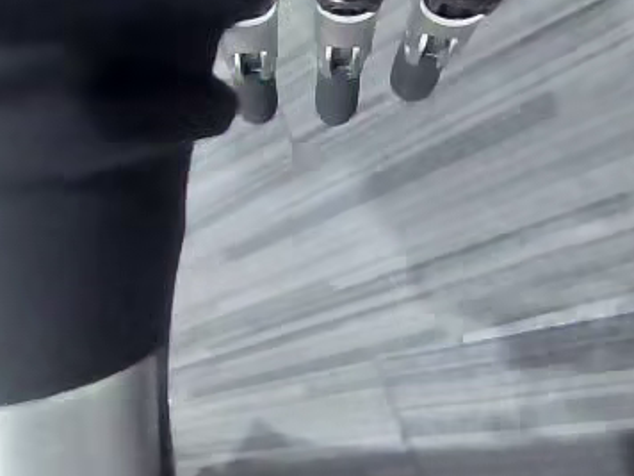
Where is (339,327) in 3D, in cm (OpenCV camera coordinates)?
(2.7, 11.3, 69.4)

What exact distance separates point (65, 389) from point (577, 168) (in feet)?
1.725

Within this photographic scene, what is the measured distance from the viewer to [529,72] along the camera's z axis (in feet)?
1.670

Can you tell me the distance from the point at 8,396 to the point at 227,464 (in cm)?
89.2

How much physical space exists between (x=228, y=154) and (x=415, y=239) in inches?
10.79

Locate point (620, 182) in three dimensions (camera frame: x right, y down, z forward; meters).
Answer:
(0.267, -0.049, 0.496)

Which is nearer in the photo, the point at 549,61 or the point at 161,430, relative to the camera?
the point at 161,430

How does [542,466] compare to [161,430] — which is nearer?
[161,430]

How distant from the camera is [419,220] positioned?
594 millimetres

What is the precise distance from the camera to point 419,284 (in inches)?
24.24

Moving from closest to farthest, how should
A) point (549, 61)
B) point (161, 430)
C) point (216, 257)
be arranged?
point (161, 430) → point (549, 61) → point (216, 257)

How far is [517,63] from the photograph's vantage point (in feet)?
1.681

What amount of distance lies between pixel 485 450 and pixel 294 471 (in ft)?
0.963

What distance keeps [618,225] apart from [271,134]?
385mm

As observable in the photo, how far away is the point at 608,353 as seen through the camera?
554 millimetres

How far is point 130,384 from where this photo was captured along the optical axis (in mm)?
67

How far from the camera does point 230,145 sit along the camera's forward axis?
70.6 cm

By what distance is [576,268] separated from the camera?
540mm

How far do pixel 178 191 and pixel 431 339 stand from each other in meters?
0.607

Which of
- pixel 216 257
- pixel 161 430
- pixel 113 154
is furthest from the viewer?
pixel 216 257

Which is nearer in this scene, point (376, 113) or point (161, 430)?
point (161, 430)

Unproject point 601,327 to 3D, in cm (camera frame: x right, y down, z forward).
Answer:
(27.5, 8.6, 55.0)

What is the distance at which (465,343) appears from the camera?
0.624 metres
